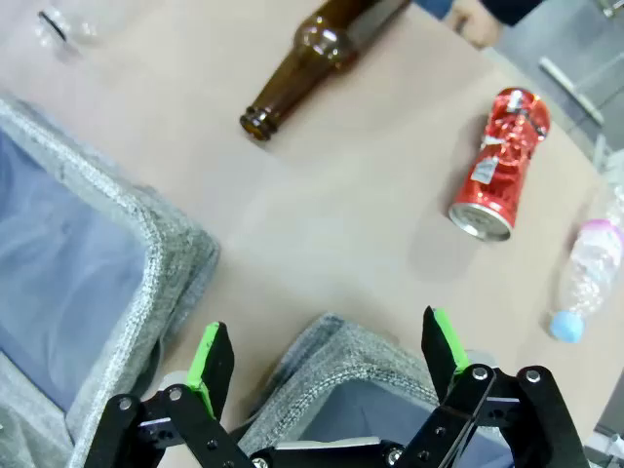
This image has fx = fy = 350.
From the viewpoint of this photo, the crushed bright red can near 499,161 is 236 mm away.
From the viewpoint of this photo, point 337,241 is 259 mm away.
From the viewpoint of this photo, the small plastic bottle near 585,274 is 251 mm away.
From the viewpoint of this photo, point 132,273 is 236 mm away.
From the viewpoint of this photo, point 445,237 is 270 mm away.
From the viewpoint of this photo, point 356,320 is 256 mm away.
